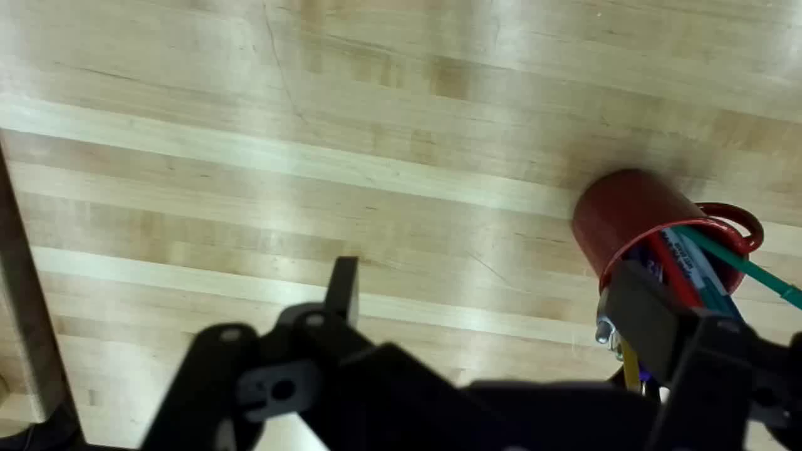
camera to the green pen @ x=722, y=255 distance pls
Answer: Roughly 29.3 centimetres.
